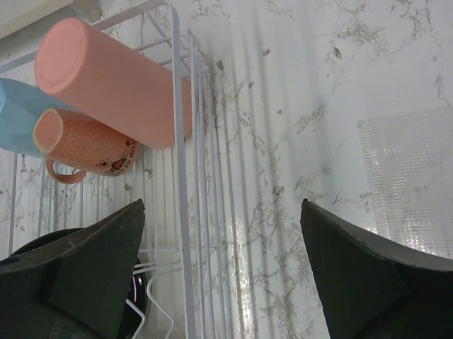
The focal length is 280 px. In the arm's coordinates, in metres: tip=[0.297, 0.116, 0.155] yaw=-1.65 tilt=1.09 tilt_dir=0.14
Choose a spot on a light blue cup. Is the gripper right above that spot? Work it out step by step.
Light blue cup: at (24, 102)
Spot straight below the gripper: (278, 213)
Error right in the picture: about -0.219 m
Error up in the picture: about 0.109 m
Picture right, in the arm's axes = (cos(yaw), sin(yaw)) = (cos(-1.65), sin(-1.65)) = (-0.079, -0.997)
Picture up, in the arm's axes = (-sin(yaw), cos(yaw)) = (0.997, -0.079)
Move = error right * picture right + error up * picture up = -0.219 * (-0.079, -0.997) + 0.109 * (0.997, -0.079) = (0.126, 0.210) m
New position = tip + move = (0.297, 0.116) + (0.126, 0.210) = (0.423, 0.326) m
Length of the move = sqrt(0.126^2 + 0.210^2) = 0.245 m
Lined up (within 0.02 m)? 0.245 >= 0.02, so no
